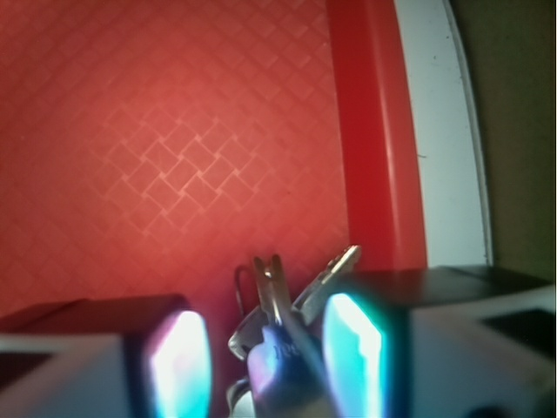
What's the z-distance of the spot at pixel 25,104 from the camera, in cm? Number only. 8.8
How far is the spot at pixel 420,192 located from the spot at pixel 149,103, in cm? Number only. 9.1
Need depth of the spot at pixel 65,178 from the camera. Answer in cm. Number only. 8.9
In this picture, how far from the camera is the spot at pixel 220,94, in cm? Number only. 9.7
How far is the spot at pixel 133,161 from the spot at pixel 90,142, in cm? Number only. 1.5
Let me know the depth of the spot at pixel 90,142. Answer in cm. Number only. 9.1
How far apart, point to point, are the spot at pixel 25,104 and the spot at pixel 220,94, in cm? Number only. 6.5
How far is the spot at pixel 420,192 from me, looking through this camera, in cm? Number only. 8.4
